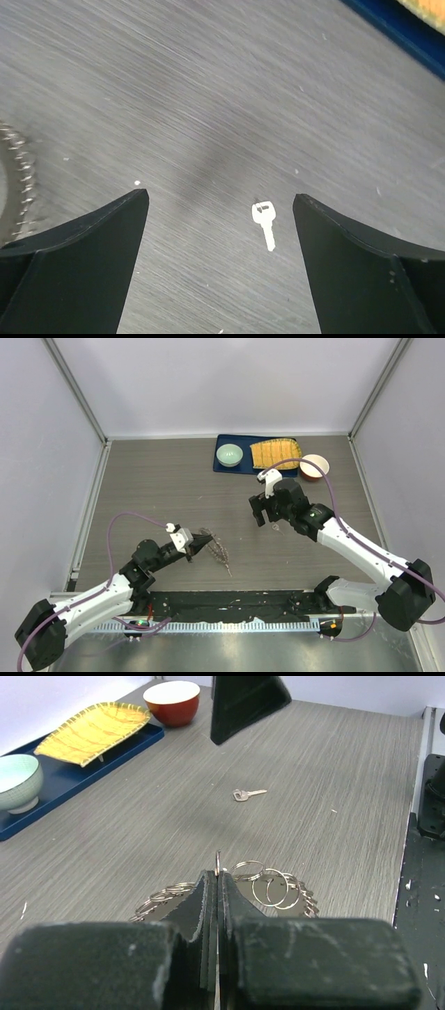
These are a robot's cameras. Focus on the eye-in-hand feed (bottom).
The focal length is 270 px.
the surface at column 344, row 895 distance from lens: 30.4 centimetres.
estimated 3D distance, the surface at column 344, row 895 to the surface at column 422, row 790: 23.4 centimetres.
the surface at column 280, row 873 ↔ the surface at column 44, row 815 distance: 37.0 centimetres.
